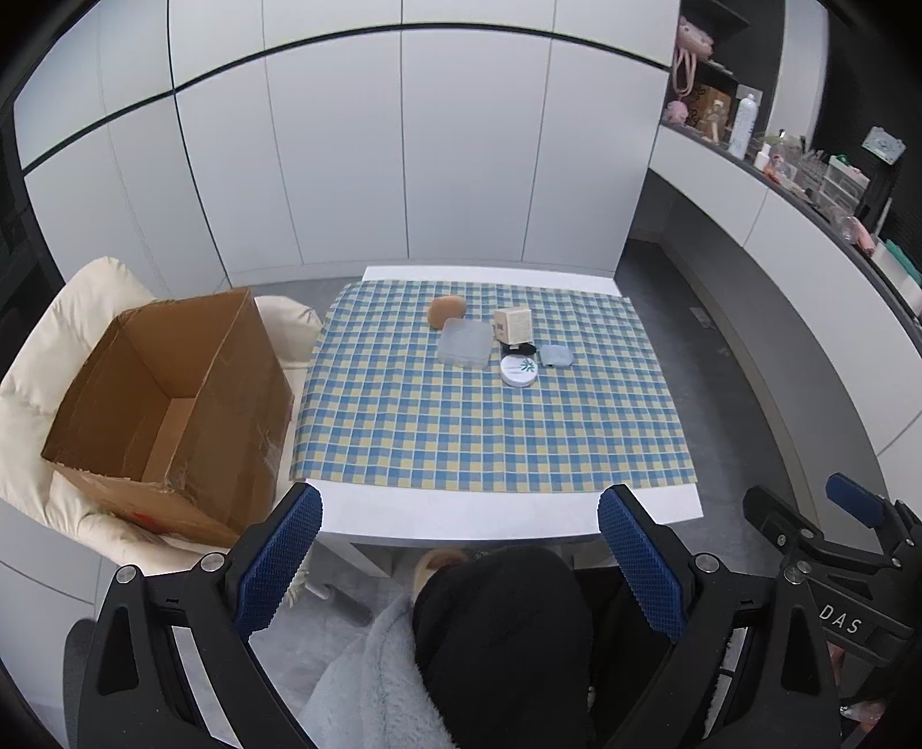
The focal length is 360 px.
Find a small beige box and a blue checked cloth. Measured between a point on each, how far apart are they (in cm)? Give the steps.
Small beige box: pixel (513, 323), depth ≈ 53.3 cm
Blue checked cloth: pixel (385, 414), depth ≈ 49.0 cm
Difference across the image ≈ 23.1 cm
Depth difference = 53.3 - 49.0 = 4.3 cm
Total distance = √(difference across the image² + depth difference²) = √(23.1² + 4.3²) = 23.5 cm
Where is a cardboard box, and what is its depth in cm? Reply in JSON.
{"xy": [171, 425], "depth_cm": 49.3}
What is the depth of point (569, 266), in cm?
142.5
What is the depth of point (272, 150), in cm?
94.6
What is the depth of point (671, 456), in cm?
46.0
